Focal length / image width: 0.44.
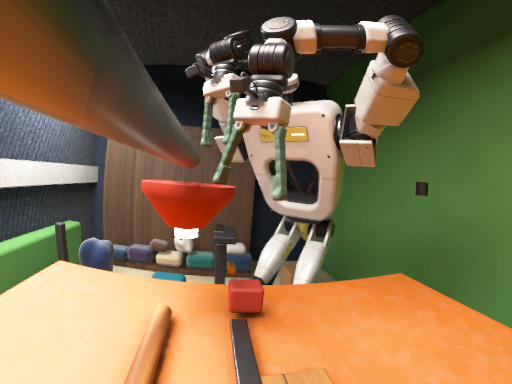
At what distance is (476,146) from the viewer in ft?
2.634

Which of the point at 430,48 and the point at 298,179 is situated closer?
the point at 430,48

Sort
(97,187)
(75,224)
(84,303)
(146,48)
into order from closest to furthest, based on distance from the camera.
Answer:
1. (84,303)
2. (75,224)
3. (146,48)
4. (97,187)

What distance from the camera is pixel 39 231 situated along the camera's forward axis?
1279mm

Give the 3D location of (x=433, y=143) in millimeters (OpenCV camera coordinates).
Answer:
(1178, -322, 1142)

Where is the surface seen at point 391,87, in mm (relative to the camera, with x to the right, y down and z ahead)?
(337, -260, 447)

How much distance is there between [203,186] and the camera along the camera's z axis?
1.035 feet

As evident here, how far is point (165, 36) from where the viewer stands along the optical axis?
5.938 feet

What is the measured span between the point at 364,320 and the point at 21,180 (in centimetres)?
220.4

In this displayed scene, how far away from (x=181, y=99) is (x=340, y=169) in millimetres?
2349

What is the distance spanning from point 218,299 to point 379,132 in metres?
0.683

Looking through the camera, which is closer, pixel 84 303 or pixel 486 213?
pixel 84 303

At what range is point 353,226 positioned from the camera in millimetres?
2078

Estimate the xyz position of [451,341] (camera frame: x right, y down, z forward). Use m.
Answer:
(0.407, 0.312, 0.264)

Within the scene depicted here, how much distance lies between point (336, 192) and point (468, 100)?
107.3cm

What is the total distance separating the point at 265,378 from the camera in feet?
0.800

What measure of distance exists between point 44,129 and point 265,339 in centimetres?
233.9

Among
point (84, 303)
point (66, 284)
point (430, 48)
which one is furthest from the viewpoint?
point (430, 48)

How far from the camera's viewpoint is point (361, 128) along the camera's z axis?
0.639m

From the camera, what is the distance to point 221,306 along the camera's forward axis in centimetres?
46.3

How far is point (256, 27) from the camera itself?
1.700 metres

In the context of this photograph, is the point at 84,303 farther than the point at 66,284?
No

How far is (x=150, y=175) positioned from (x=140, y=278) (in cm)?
196.5
